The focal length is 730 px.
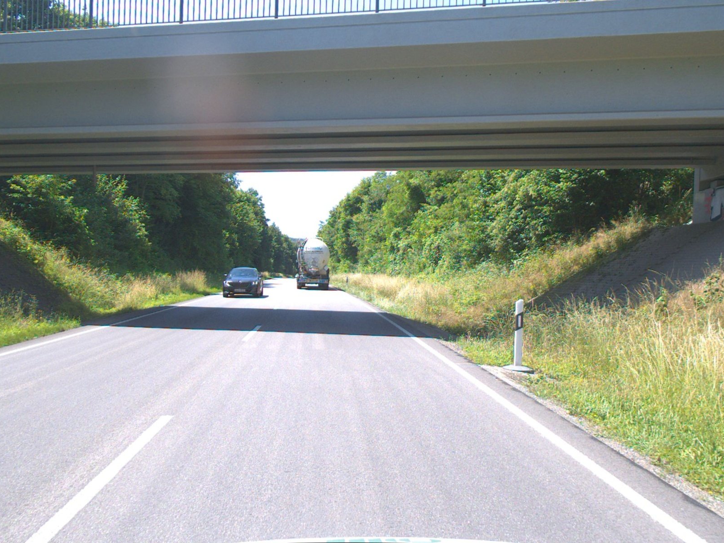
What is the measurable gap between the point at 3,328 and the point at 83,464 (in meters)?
11.9

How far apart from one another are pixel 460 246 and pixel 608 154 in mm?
17408

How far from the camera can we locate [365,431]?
272 inches

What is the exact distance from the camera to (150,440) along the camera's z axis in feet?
21.3

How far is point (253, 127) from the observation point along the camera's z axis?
1904cm

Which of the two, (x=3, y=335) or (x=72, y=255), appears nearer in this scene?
(x=3, y=335)

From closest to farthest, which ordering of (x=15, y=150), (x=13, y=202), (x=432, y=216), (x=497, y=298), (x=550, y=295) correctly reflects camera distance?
1. (x=15, y=150)
2. (x=550, y=295)
3. (x=497, y=298)
4. (x=13, y=202)
5. (x=432, y=216)

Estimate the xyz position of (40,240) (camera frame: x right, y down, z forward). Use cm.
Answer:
(-1451, -133, 3268)

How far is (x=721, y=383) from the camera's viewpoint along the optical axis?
28.5ft

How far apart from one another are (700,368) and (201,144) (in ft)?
52.6

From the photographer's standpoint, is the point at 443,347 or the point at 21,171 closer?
the point at 443,347

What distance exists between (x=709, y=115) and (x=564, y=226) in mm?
13167

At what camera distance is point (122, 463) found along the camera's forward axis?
5.64 m

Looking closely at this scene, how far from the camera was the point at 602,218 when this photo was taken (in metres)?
28.6

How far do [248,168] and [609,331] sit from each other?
54.7 ft

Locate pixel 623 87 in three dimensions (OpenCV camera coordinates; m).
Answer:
(6.26, -4.19, 17.63)

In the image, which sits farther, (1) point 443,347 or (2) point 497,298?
(2) point 497,298

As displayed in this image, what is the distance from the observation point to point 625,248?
24.4m

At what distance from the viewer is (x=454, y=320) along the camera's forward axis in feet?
87.6

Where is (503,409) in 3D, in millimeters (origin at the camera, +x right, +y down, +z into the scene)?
(1573, 1461, 8168)

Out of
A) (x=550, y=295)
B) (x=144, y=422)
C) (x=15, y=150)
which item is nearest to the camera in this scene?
(x=144, y=422)

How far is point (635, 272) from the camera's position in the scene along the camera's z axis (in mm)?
21245

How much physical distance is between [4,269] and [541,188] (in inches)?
813
